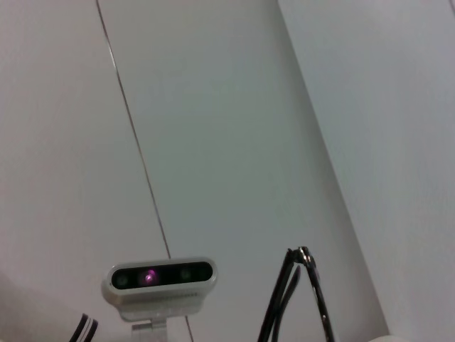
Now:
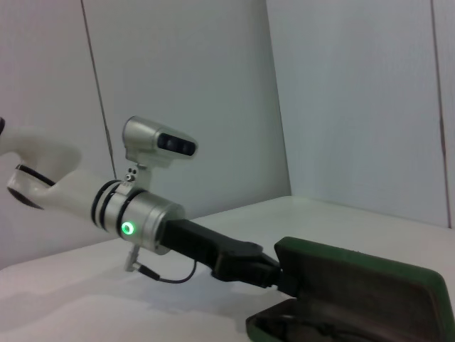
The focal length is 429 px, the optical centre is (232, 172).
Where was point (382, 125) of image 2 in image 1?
out of view
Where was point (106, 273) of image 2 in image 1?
out of view
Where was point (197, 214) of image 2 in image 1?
out of view
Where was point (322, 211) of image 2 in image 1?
out of view
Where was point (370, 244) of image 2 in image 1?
out of view
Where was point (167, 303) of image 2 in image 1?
out of view
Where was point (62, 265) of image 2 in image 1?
out of view
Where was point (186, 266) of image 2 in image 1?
out of view
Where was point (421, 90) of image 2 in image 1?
out of view
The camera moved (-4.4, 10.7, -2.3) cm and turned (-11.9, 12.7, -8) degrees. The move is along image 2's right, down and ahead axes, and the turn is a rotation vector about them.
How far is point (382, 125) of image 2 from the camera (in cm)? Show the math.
In image 1: out of view, so can't triangulate
Depth by eye ≈ 67.7 cm
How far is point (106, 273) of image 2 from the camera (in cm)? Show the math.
In image 1: out of view, so can't triangulate
Depth by eye ≈ 65.1 cm
